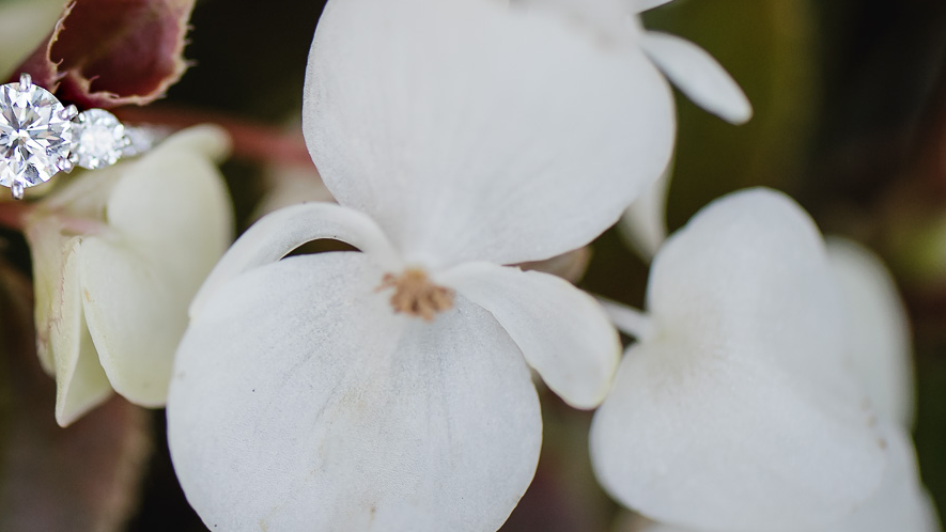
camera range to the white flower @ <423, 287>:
10.3 centimetres
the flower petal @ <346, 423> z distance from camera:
10.4 centimetres
